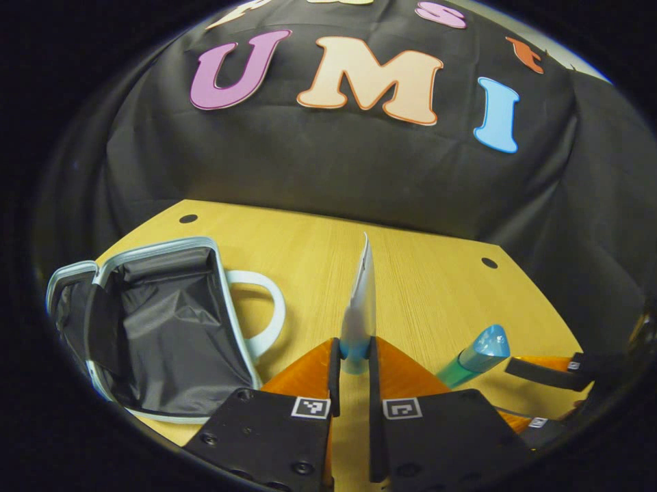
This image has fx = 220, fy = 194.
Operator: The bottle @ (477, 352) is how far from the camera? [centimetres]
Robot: 12.3 centimetres
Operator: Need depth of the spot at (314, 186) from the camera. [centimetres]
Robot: 55.8 centimetres
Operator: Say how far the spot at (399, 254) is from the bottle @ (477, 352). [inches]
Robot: 14.2 inches
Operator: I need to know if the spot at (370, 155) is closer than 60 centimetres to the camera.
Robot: yes
